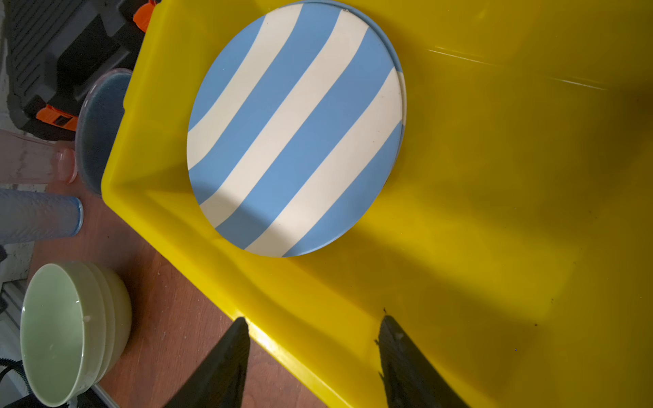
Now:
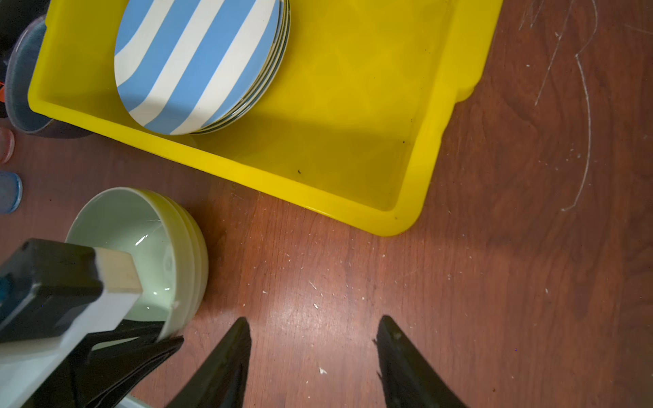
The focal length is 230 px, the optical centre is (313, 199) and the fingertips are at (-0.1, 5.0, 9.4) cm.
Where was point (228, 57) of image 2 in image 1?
[321, 172]
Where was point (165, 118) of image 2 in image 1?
[239, 224]
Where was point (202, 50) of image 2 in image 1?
[290, 152]
